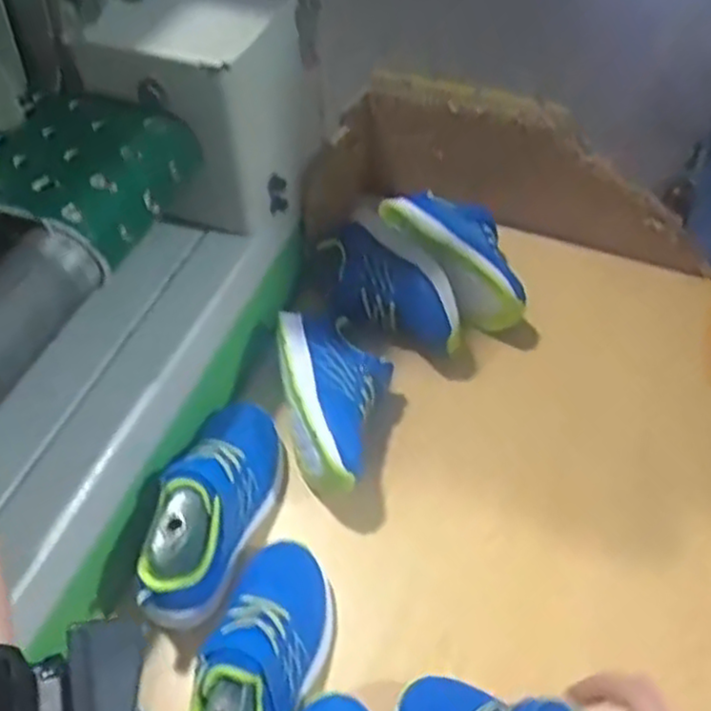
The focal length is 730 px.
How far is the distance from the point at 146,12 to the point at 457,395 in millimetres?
420

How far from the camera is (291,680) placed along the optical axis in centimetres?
50.3

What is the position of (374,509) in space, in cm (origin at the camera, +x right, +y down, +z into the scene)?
(1.6, 13.0, 61.3)

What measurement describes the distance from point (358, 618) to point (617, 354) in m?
0.352

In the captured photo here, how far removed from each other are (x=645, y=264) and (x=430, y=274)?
0.260 meters

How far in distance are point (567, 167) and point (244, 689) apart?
0.598 meters

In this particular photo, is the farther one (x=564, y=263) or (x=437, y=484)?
(x=564, y=263)

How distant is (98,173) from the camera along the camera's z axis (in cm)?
52.0

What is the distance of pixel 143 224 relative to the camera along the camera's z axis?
54.1 centimetres

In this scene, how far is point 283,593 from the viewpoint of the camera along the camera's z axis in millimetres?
558

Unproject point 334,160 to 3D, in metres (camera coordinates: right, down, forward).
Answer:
(-0.022, -0.202, 0.754)

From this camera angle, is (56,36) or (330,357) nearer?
(56,36)

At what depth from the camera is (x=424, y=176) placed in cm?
84.7

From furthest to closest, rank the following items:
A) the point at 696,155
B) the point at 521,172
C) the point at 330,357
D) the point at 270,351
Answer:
the point at 696,155, the point at 521,172, the point at 270,351, the point at 330,357

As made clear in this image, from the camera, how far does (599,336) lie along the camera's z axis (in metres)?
0.718

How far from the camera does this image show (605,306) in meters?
0.733

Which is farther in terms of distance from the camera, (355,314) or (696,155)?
(696,155)

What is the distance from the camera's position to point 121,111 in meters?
0.564

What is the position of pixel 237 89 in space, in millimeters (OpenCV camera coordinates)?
(-88, -200, 545)

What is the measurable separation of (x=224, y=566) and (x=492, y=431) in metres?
0.275

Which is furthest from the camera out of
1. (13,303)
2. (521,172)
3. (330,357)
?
(521,172)

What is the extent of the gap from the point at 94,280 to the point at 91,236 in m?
0.031

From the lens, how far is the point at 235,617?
0.510 metres
